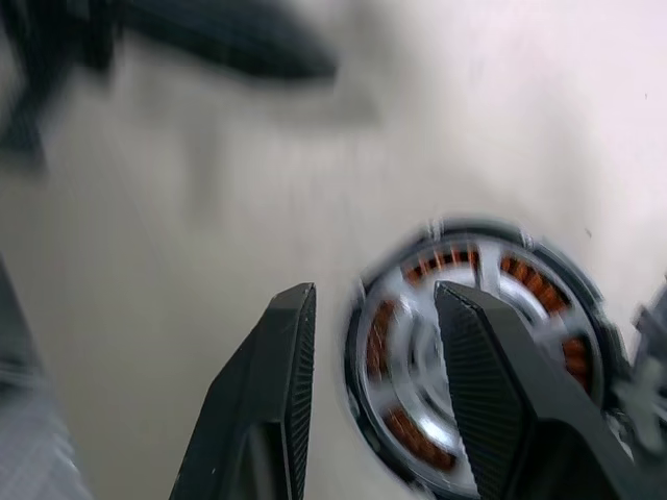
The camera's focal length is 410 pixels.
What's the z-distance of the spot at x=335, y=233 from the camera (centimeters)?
I'd say 17.0 cm.
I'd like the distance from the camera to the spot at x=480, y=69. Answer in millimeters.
189 mm.
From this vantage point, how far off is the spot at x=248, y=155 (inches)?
It's 7.0 in away.
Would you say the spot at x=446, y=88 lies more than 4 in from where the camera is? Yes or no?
Yes.
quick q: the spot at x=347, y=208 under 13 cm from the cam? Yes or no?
No.
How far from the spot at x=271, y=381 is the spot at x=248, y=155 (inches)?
5.2 in
